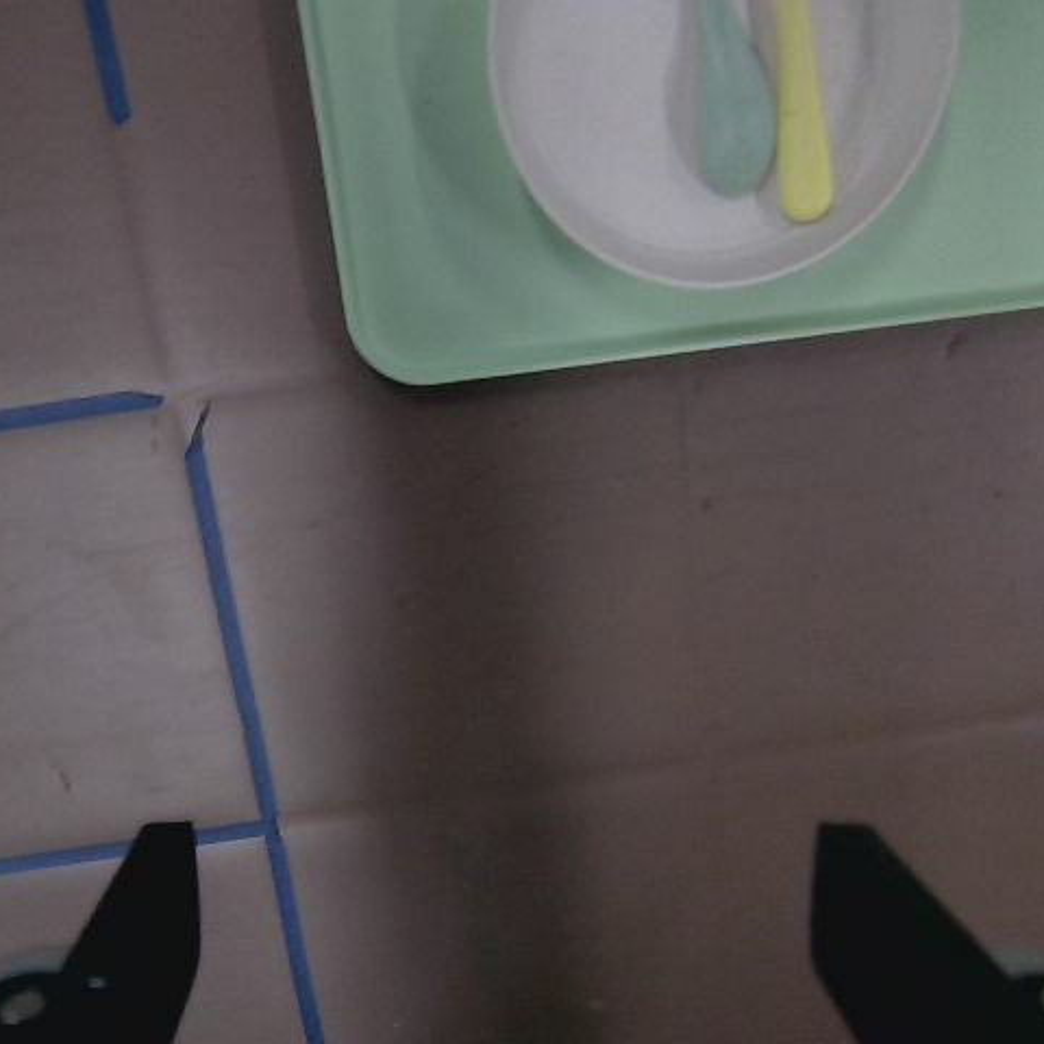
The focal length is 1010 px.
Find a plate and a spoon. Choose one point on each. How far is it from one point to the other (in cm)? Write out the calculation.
Plate: pixel (590, 75), depth ≈ 41.0 cm
Spoon: pixel (734, 88), depth ≈ 40.9 cm
Gap across the image ≈ 5.9 cm
Depth gap = 41.0 − 40.9 = 0.1 cm
Distance = √(gap across the image² + depth gap²) = √(5.9² + 0.1²) = 5.9 cm
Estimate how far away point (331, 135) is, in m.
0.413
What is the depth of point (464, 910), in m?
0.528
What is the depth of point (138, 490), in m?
0.460
